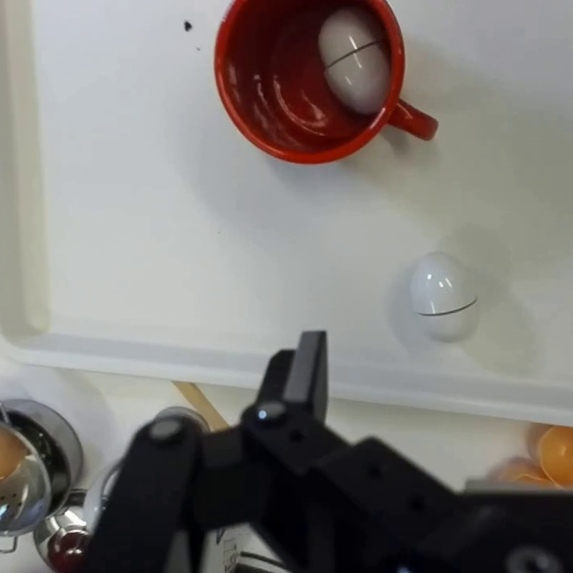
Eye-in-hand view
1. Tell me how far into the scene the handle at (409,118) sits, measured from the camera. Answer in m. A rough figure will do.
0.30 metres.
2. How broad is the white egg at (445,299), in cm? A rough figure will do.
4 centimetres.
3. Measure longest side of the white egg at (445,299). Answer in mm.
54 millimetres.
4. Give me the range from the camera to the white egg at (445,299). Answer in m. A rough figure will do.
0.34 metres.
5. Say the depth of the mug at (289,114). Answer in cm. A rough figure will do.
34 centimetres.
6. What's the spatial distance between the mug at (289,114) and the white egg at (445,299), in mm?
139 millimetres.
